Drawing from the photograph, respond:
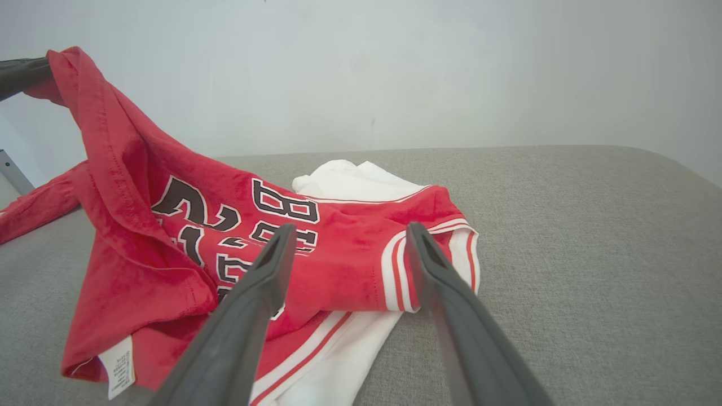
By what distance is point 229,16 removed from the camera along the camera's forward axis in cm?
51.8

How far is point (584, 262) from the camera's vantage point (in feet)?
0.691

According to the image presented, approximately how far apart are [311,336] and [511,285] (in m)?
0.148

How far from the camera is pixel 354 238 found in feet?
0.740

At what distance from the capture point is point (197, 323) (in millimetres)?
187

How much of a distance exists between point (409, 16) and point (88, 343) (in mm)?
571

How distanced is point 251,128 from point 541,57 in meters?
0.604

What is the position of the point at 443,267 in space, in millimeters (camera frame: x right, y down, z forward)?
(25, 20, 83)

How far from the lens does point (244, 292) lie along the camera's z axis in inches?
2.96

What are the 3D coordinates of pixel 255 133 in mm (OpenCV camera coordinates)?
(-249, -160, 654)

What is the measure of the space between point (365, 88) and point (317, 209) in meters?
0.380

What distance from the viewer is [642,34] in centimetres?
41.3

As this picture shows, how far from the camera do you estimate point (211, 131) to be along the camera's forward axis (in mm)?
673

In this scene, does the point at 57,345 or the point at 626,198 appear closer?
the point at 57,345

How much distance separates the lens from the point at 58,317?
23.1cm

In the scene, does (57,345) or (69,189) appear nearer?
(57,345)

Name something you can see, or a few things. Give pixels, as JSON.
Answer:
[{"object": "collar", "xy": [403, 265]}]
